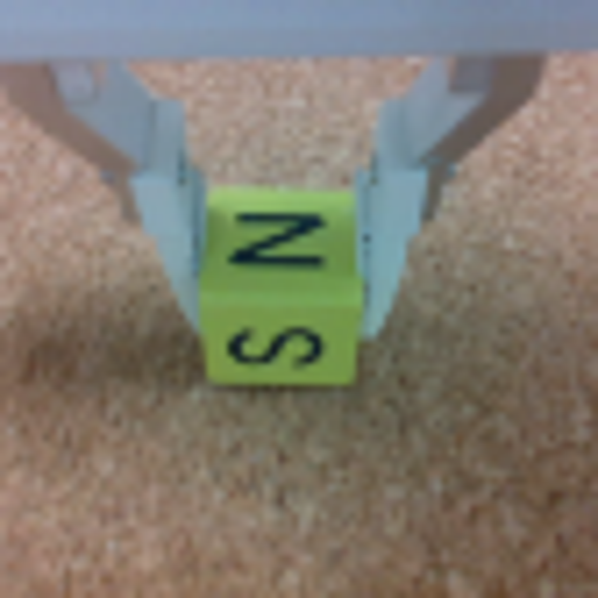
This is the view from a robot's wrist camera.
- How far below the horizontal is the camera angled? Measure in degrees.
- 53 degrees.
